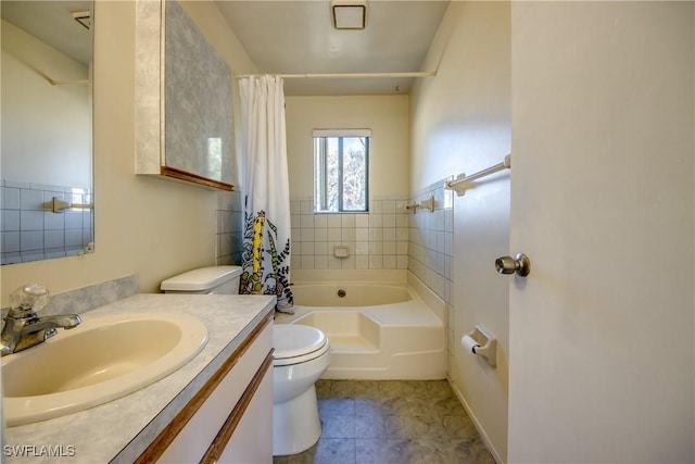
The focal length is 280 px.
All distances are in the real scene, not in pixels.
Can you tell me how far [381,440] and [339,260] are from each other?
1767mm

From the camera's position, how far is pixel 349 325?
211 centimetres

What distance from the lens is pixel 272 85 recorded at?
6.38 feet

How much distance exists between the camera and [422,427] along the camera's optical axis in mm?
1412

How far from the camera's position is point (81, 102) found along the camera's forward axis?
849 mm

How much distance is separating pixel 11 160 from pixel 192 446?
30.4 inches

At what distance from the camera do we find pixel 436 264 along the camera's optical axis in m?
2.01

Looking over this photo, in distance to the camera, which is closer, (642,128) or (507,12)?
(642,128)

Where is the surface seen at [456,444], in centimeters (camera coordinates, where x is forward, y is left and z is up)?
(130, -51, -99)

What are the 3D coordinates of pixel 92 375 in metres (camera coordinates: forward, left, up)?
(0.69, 0.63, -0.36)

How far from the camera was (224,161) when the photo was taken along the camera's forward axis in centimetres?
159

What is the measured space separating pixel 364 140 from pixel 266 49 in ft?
4.05

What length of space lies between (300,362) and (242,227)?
4.06 ft

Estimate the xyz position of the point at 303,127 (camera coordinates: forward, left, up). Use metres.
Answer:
(2.90, 0.46, 1.08)

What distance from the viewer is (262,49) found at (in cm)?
217

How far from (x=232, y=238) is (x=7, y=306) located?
1.32 meters

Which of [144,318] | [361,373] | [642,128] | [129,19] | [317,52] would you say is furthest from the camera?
[317,52]

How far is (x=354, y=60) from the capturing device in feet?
7.55

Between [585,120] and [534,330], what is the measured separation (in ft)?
1.35

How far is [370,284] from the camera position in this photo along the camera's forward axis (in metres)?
2.85

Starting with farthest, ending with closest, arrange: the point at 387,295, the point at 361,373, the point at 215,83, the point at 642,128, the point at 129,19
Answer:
the point at 387,295, the point at 361,373, the point at 215,83, the point at 129,19, the point at 642,128

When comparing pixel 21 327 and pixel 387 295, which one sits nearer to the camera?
pixel 21 327
